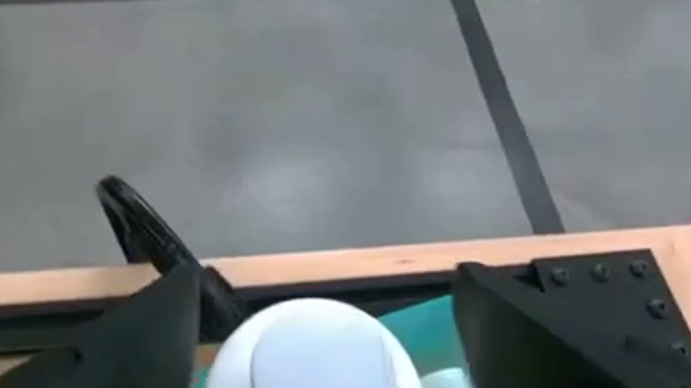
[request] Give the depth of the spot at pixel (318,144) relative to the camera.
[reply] ~140 cm
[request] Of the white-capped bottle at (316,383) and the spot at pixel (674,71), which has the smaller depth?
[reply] the white-capped bottle at (316,383)
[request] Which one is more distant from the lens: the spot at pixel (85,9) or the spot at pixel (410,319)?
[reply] the spot at pixel (85,9)
